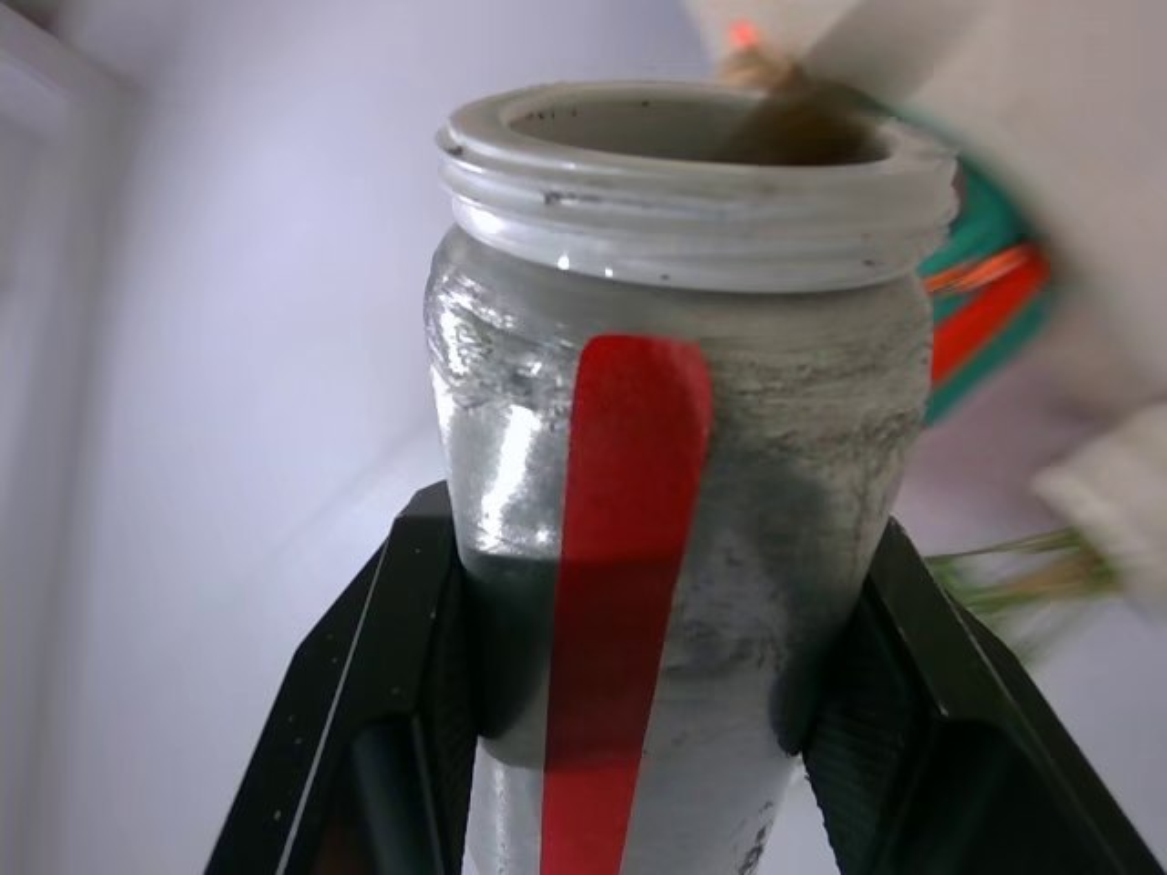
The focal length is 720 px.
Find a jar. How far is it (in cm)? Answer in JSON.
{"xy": [766, 458], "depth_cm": 5.7}
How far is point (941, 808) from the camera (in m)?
0.062
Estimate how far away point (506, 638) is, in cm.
6.9
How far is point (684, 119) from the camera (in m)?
0.075
